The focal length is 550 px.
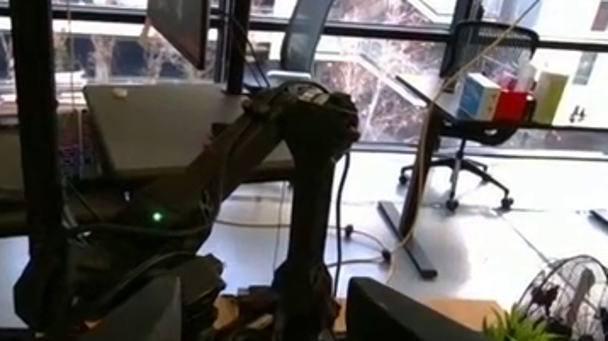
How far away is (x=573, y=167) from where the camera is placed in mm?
4561

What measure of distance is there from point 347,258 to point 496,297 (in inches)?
27.98

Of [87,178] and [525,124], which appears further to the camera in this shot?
[525,124]

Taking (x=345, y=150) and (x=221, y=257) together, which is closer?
(x=345, y=150)

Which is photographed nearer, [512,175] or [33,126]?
[33,126]

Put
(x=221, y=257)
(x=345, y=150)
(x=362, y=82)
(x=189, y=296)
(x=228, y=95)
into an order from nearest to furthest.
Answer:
1. (x=189, y=296)
2. (x=345, y=150)
3. (x=228, y=95)
4. (x=221, y=257)
5. (x=362, y=82)

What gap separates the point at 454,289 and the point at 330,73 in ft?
6.193

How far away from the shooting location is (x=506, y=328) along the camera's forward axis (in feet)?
2.550

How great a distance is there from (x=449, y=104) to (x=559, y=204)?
1630 millimetres

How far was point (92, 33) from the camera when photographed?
336.1 cm

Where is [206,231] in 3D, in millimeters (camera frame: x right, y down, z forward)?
(-93, 58, 509)

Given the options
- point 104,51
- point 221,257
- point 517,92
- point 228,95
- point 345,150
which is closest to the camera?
point 345,150

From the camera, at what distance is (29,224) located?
635mm

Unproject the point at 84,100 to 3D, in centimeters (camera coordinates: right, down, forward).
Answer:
(-62.5, -19.9, 149.8)

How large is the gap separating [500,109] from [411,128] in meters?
1.749

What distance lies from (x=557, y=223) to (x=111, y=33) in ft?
9.867

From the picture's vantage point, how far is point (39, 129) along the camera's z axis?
58.9 cm

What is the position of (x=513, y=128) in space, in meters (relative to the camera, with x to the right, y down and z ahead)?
(0.921, -0.185, 2.630)

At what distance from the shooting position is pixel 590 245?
11.086ft

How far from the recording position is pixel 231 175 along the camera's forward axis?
55.1cm

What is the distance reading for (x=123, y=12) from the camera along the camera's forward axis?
11.004 ft

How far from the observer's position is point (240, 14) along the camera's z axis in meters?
1.557

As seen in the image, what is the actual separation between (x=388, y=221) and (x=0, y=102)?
107.34 inches
